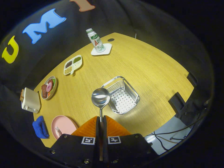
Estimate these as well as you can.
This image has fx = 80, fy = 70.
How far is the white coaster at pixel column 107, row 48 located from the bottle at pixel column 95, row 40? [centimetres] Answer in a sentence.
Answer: The actual distance between the white coaster at pixel column 107, row 48 and the bottle at pixel column 95, row 40 is close to 10.8 centimetres.
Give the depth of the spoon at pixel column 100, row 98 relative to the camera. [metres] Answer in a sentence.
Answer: Relative to the camera, the spoon at pixel column 100, row 98 sits at a depth of 0.151 metres.
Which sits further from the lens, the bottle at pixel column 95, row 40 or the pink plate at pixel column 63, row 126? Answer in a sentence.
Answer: Out of the pink plate at pixel column 63, row 126 and the bottle at pixel column 95, row 40, the one further from the camera is the bottle.
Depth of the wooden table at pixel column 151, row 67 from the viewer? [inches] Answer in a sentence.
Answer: The wooden table at pixel column 151, row 67 lies at roughly 12.4 inches from the camera.
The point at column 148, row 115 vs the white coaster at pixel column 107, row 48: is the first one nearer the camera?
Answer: yes
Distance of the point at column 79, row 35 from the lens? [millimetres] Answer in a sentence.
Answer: The point at column 79, row 35 is at a depth of 463 millimetres.
